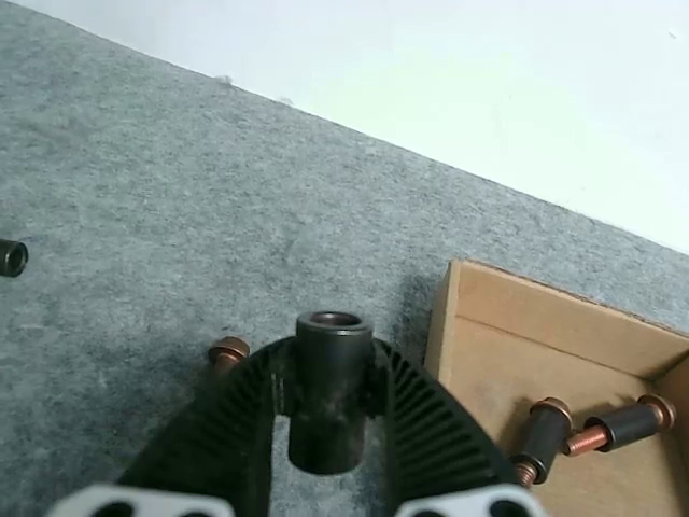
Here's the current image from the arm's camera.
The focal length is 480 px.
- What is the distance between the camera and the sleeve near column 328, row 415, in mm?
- Looks like 116 millimeters.
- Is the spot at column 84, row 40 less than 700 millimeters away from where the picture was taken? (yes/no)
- Yes
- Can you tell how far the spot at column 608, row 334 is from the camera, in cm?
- Roughly 28.2 centimeters from the viewpoint.
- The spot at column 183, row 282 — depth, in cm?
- It's 26.6 centimeters away.
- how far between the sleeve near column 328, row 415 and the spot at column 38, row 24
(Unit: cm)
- My estimate is 53.1 centimeters.
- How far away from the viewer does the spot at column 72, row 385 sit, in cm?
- The spot at column 72, row 385 sits about 20.8 centimeters away.
